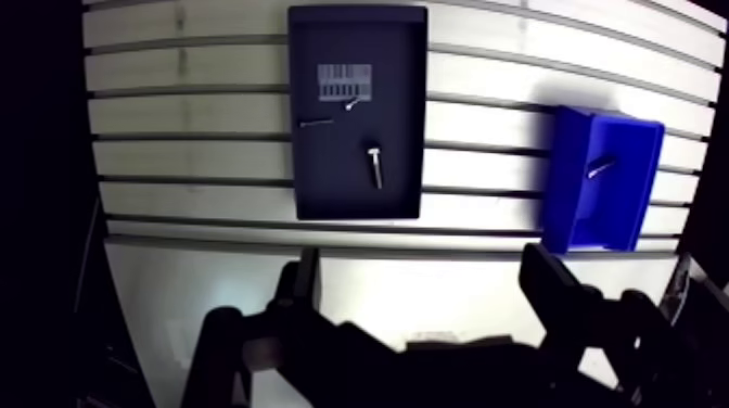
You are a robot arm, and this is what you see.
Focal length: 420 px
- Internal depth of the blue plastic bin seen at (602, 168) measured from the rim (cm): 6.5
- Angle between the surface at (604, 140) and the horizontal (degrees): 8
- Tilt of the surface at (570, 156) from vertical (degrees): 1
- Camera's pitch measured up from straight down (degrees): 22
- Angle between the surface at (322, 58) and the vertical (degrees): 89
